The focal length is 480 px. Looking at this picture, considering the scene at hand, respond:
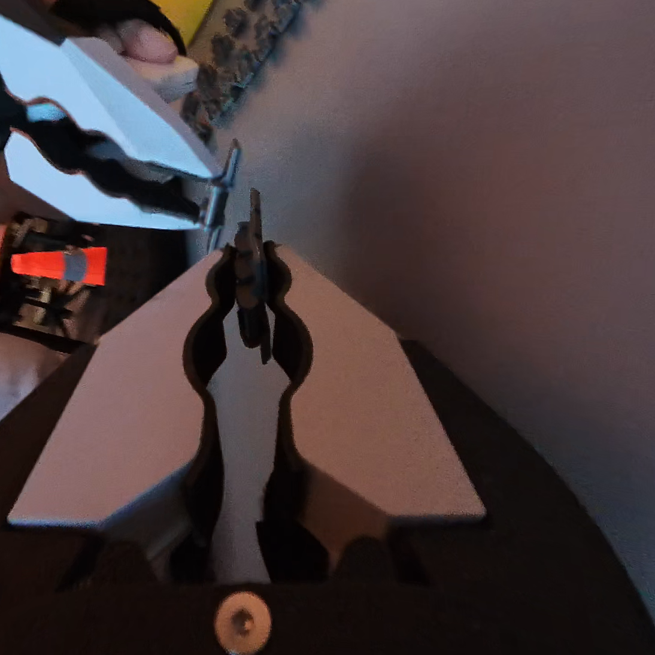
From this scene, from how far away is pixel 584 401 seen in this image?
11.1 cm

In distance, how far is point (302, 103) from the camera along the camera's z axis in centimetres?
22.7

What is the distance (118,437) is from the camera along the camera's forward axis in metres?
0.073

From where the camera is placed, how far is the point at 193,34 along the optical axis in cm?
39.5

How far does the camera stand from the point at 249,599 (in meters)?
0.054

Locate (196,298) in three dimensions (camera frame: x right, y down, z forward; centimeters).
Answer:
(-3.0, -0.7, 10.5)

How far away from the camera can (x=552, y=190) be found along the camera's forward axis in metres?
0.126

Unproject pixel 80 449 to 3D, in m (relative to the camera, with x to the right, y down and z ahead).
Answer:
(-0.038, 0.018, 0.070)

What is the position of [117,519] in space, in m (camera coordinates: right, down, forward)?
(-0.029, 0.025, 0.063)

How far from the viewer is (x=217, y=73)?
0.320m

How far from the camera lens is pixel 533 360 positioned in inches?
4.72

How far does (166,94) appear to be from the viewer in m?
0.163

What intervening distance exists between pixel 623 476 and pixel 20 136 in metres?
0.208

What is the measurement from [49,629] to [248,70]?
290mm
